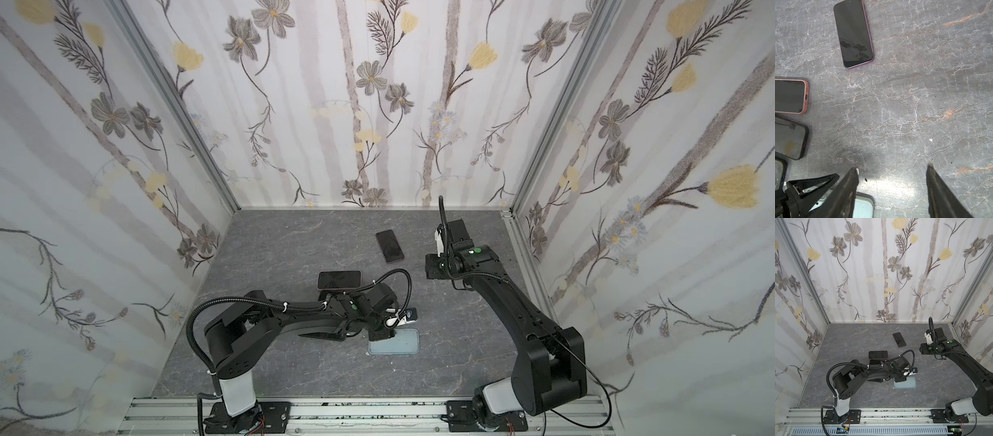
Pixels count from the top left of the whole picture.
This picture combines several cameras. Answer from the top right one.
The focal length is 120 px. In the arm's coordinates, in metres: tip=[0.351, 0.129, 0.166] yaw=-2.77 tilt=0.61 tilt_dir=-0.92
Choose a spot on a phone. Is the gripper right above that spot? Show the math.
Phone: pixel (853, 34)
Spot straight below the gripper: (904, 140)
Gap right in the image ≈ -0.105 m
Gap up in the image ≈ 0.215 m
Image right, in the arm's axes = (cos(yaw), sin(yaw)) = (cos(-2.77), sin(-2.77)) = (-0.932, -0.363)
Image up, in the arm's axes = (-sin(yaw), cos(yaw)) = (0.363, -0.932)
Move = gap right × image right + gap up × image up = -0.105 × (-0.932, -0.363) + 0.215 × (0.363, -0.932) = (0.176, -0.162) m
Target = tip + move = (0.351, 0.129) + (0.176, -0.162) = (0.527, -0.033) m
Distance to move = √(0.176² + (-0.162)²) = 0.239 m
Lined up (within 0.02 m)? 0.239 ≥ 0.02, so no
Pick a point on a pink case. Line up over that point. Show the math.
Pink case: pixel (778, 96)
Spot straight below the gripper: (904, 140)
Gap right in the image ≈ -0.294 m
Gap up in the image ≈ 0.092 m
Image right, in the arm's axes = (cos(yaw), sin(yaw)) = (cos(-2.77), sin(-2.77)) = (-0.932, -0.363)
Image up, in the arm's axes = (-sin(yaw), cos(yaw)) = (0.363, -0.932)
Move = gap right × image right + gap up × image up = -0.294 × (-0.932, -0.363) + 0.092 × (0.363, -0.932) = (0.307, 0.021) m
Target = tip + move = (0.351, 0.129) + (0.307, 0.021) = (0.658, 0.150) m
Distance to move = √(0.307² + 0.021²) = 0.308 m
Lined up already (within 0.02 m)? 0.308 ≥ 0.02, so no
